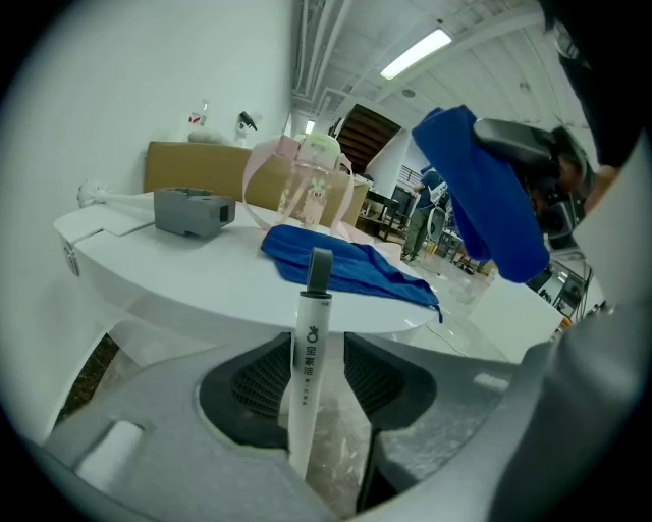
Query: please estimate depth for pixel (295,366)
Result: Depth: 0.09 m.
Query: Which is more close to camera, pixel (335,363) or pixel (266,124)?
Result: pixel (335,363)
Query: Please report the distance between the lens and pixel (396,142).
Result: It's roughly 3.14 m from the lens.
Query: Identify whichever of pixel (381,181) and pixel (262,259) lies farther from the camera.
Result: Farther: pixel (381,181)
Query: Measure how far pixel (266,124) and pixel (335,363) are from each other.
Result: Around 2.60 m, point to point.
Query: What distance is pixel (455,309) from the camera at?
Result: Looks like 1.32 m.
